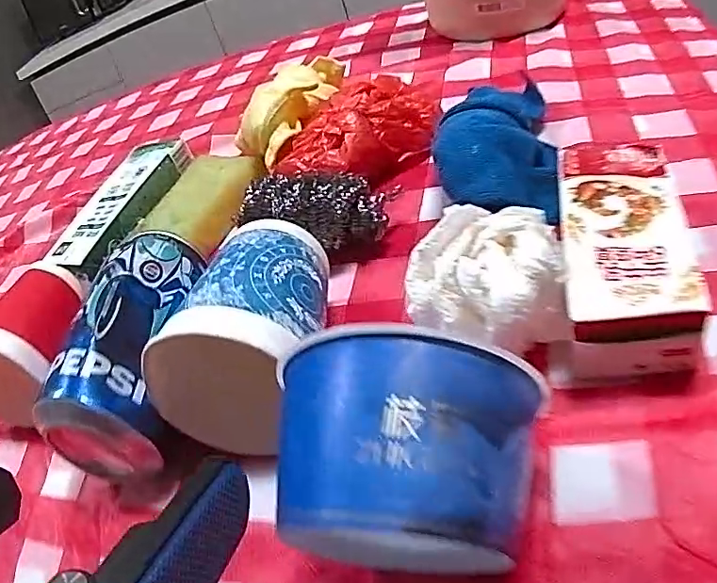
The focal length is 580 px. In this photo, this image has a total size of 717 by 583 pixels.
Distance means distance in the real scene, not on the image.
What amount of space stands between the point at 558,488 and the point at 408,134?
0.230 m

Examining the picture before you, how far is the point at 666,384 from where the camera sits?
0.621 feet

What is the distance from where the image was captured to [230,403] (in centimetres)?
20.3

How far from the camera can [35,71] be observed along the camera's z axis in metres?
1.906

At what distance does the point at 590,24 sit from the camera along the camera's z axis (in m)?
0.433

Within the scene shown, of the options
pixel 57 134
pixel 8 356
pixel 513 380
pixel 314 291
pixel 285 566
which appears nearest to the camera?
pixel 513 380

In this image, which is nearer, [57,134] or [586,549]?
[586,549]

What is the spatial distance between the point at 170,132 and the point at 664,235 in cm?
47.3

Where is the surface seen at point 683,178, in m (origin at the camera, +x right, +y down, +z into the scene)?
(0.168, -0.061, 0.264)

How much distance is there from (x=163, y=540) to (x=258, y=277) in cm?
13.5

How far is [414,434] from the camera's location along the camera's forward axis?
13.3 cm

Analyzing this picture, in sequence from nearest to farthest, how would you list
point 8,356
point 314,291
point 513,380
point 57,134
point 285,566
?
1. point 513,380
2. point 285,566
3. point 314,291
4. point 8,356
5. point 57,134

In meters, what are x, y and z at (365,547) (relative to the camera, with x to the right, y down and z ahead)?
(-0.001, 0.064, 0.136)

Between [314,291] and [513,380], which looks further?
[314,291]

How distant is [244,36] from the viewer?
1.731 metres

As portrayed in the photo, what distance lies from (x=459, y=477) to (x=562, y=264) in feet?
0.332

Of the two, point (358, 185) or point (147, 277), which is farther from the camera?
point (358, 185)

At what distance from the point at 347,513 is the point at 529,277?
4.32 inches

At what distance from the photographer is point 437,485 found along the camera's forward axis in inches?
4.99

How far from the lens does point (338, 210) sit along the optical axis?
11.28 inches

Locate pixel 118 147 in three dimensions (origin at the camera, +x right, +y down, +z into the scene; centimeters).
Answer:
(-25.9, -14.7, 56.1)

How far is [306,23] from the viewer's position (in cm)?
167.2

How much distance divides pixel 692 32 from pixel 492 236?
1.099 feet
